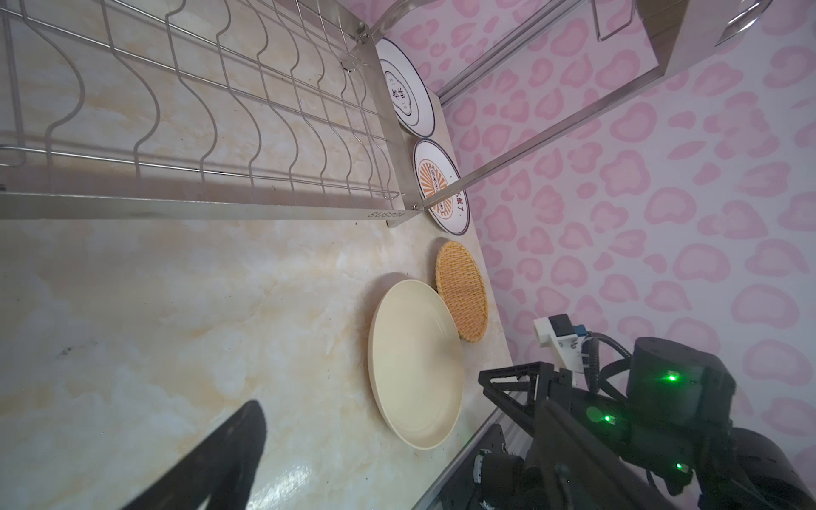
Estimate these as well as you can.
### How far must I translate sideways so my jaws align with the cream plate near (x=415, y=347) (cm)? Tell me briefly.
3.0 centimetres right, more or less.

### Would the cream plate near (x=415, y=347) remain out ahead of the end effector after it moves 10 centimetres forward? True or false?
true

